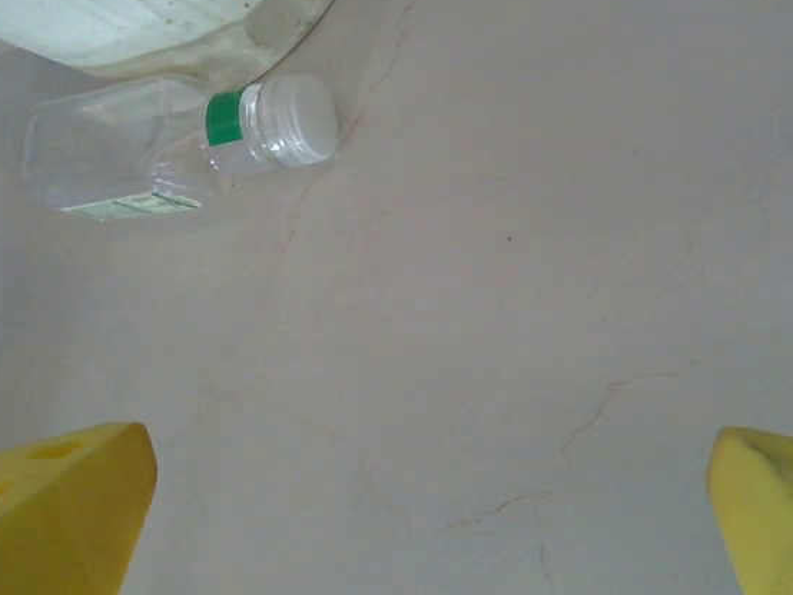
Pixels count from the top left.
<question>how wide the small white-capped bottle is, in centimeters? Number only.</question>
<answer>6.4</answer>
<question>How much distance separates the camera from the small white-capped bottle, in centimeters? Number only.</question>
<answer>26.0</answer>
